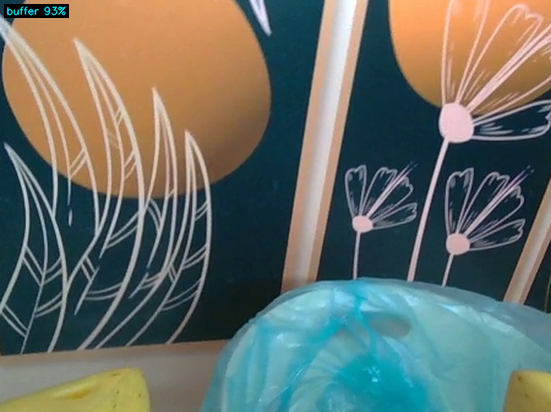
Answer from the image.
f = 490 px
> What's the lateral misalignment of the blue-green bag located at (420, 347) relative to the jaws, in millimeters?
right 89mm
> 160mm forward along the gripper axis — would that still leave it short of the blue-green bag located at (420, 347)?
yes
